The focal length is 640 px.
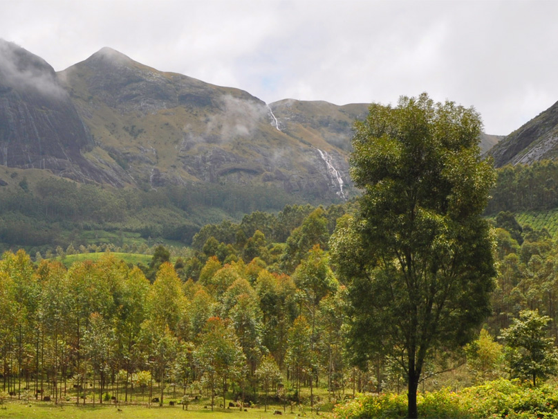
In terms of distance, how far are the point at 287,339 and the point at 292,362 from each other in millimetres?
5324

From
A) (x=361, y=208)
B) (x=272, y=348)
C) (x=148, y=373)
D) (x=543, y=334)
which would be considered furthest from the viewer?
(x=272, y=348)

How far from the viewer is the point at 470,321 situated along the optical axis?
2633cm

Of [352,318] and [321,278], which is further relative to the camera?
[321,278]

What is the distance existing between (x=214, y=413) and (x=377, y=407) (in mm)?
27349

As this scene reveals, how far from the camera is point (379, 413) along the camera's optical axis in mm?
26183

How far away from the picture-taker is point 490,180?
2483 centimetres

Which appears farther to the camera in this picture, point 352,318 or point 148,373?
point 148,373

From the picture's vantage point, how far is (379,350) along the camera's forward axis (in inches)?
1046

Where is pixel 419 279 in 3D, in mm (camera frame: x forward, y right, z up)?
(25898, 5359, -2722)

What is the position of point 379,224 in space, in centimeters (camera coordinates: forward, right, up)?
(2494, 370, -58)

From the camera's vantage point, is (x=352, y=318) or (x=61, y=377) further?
(x=61, y=377)

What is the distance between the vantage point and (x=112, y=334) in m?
58.8

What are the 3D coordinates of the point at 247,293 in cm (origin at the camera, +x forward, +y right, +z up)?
(7142, -368, -940)

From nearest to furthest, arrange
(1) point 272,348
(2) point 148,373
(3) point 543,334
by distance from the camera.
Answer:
(3) point 543,334 < (2) point 148,373 < (1) point 272,348

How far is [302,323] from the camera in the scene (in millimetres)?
63006

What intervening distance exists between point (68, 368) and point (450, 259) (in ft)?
161

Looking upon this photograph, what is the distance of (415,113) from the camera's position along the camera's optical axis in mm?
25020

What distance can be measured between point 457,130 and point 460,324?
757 centimetres

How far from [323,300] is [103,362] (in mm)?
23502

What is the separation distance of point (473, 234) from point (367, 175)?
4414mm

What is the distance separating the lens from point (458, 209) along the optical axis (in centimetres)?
2515

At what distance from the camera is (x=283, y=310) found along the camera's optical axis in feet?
232
